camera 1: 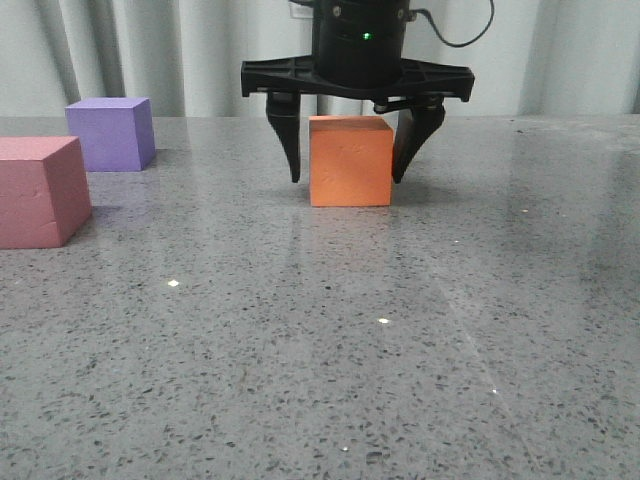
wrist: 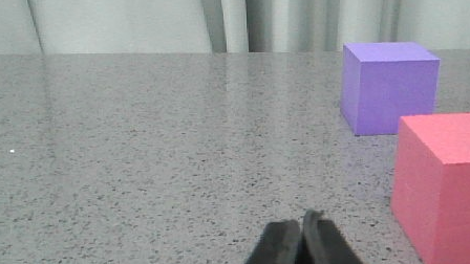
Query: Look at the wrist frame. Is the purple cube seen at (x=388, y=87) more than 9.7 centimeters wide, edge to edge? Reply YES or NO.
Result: NO
